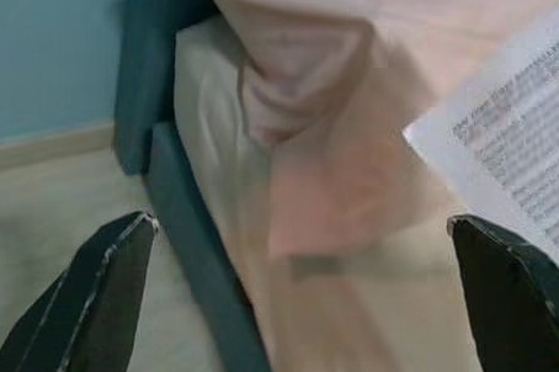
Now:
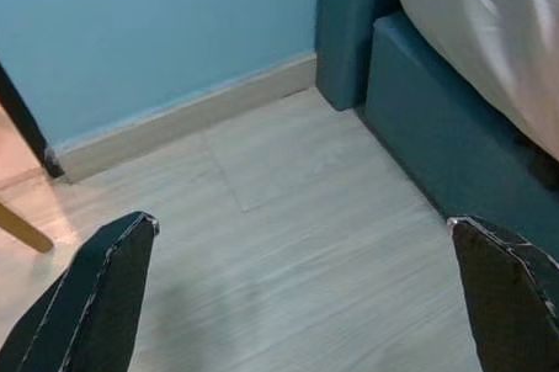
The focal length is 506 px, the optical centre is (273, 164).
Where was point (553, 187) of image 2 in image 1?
[243, 306]
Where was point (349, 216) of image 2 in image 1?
hidden
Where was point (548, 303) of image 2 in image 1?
on the gripper
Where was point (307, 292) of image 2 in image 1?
hidden
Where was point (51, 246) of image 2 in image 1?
out of view
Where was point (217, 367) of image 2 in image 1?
out of view
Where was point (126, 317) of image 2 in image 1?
on the gripper
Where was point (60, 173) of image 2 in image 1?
out of view
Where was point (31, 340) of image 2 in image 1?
on the gripper
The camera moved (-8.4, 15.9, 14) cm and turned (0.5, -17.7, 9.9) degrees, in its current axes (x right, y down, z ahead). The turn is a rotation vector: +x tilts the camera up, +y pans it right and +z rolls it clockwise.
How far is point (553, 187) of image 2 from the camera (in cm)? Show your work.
Match in image 1: (243, 306)
Lens distortion: small
Without the rotation = (243, 306) rotated by (-0.5, 17.7, -9.9) degrees = (428, 306)
Parallax in x = 428 - 553 = -125 px
Pixels from centre = 428 - 273 = 155 px
Depth = (focal length * move right - pixels from centre * move ahead) / parallax = (506 * (-8.4) - 155 * 14) / (-125) = (-4250.4 - 2170) / (-125) = -6420.4 / (-125) = 51.4 cm
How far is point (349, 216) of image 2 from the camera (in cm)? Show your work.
Match in image 1: hidden, so can't triangulate
Estimated depth ≈ 80.8 cm
